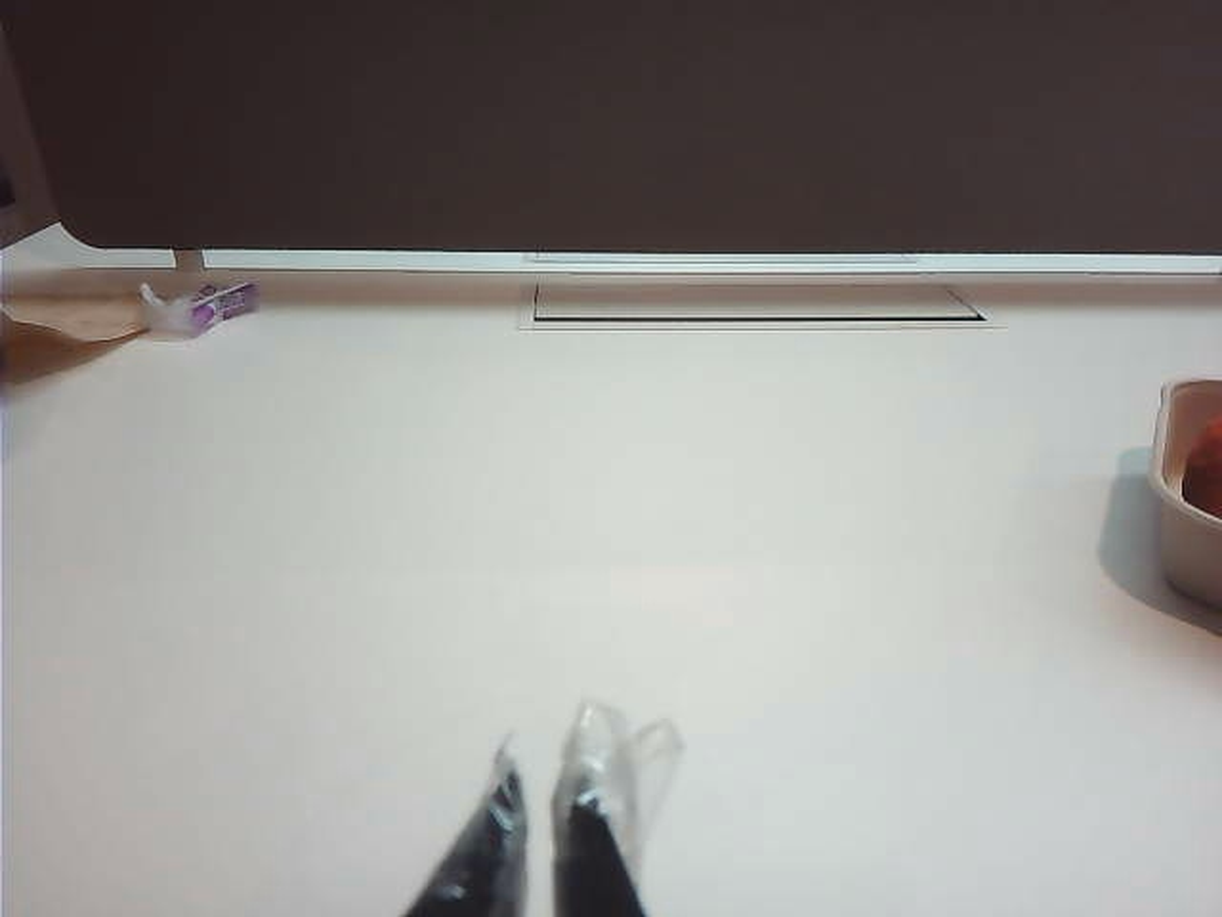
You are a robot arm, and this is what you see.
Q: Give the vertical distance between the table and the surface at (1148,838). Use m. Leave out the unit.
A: 0.000
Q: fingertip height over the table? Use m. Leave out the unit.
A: 0.158
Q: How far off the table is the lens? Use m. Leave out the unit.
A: 0.237
